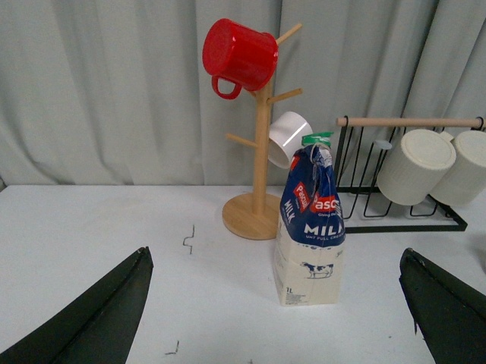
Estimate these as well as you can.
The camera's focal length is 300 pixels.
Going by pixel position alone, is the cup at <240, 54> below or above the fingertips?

The cup at <240, 54> appears above the fingertips in the image.

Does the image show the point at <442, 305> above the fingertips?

No.

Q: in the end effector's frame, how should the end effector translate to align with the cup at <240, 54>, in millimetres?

That's 11mm to the left and 27mm up.

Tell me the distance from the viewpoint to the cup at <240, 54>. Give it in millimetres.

About 344mm from the camera.

